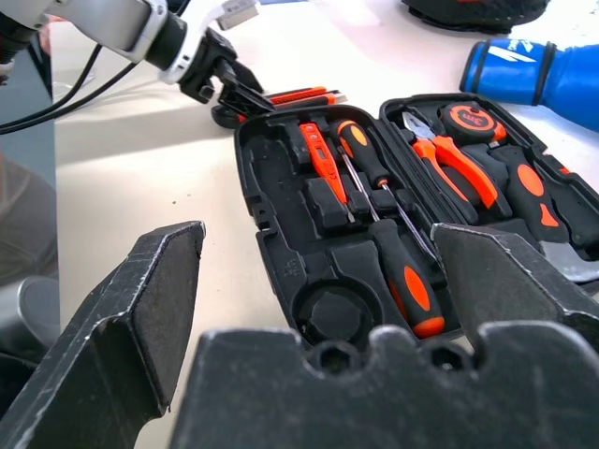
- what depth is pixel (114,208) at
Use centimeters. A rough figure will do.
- roughly 30 centimeters
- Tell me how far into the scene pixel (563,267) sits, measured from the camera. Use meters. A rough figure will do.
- roughly 0.26 meters
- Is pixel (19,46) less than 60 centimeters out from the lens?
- yes
